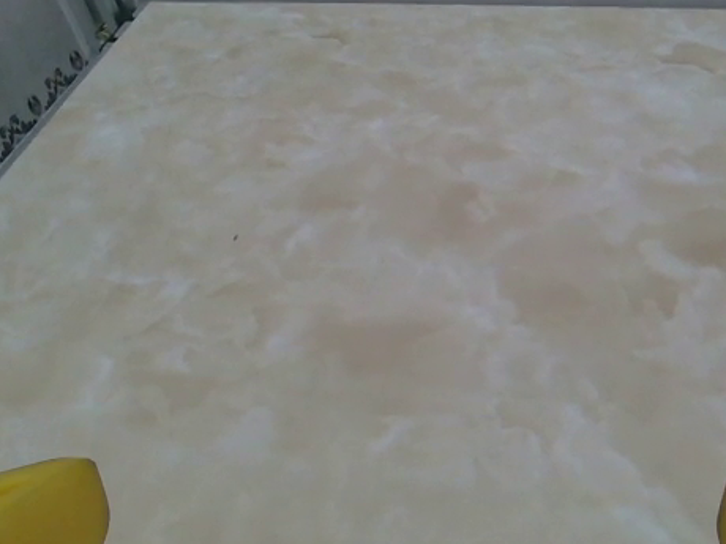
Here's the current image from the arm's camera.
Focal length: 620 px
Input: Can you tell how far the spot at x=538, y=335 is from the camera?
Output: I'd estimate 23.4 centimetres.
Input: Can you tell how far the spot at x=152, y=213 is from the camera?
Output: I'd estimate 30.6 centimetres.
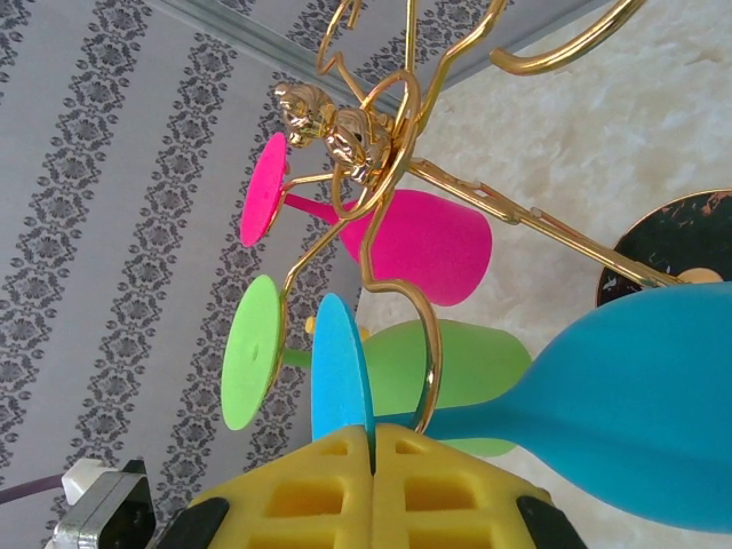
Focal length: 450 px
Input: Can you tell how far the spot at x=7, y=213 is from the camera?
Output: I'd estimate 61.3 centimetres.
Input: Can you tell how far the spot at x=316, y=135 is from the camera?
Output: I'd estimate 18.5 centimetres.
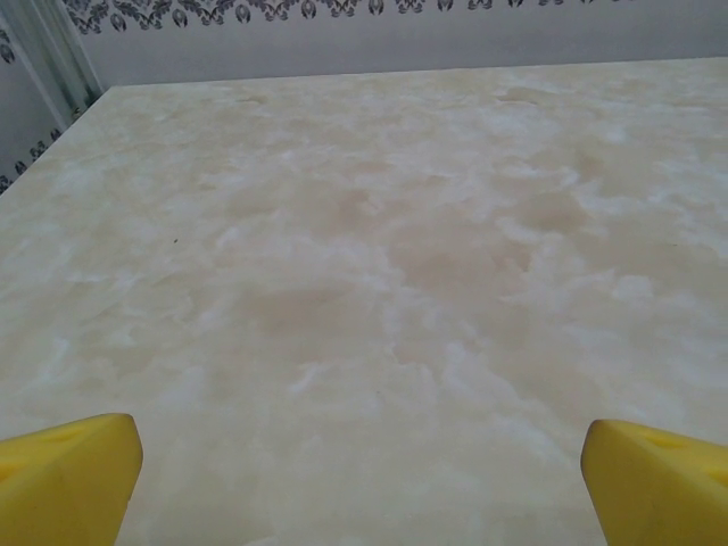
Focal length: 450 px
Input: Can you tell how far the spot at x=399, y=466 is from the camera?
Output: I'd estimate 15.6 centimetres.
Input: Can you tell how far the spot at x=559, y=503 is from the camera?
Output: I'd estimate 14.4 centimetres.
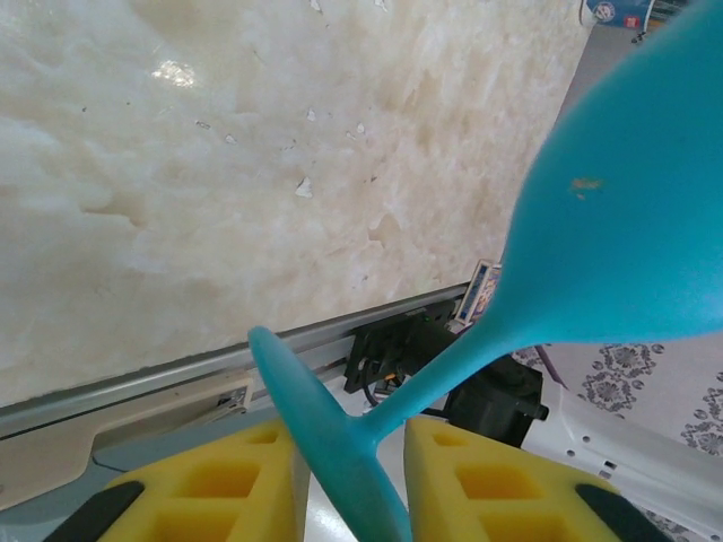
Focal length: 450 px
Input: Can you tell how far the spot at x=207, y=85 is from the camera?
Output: I'd estimate 19.3 centimetres.
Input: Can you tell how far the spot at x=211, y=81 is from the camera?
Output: I'd estimate 19.4 centimetres.
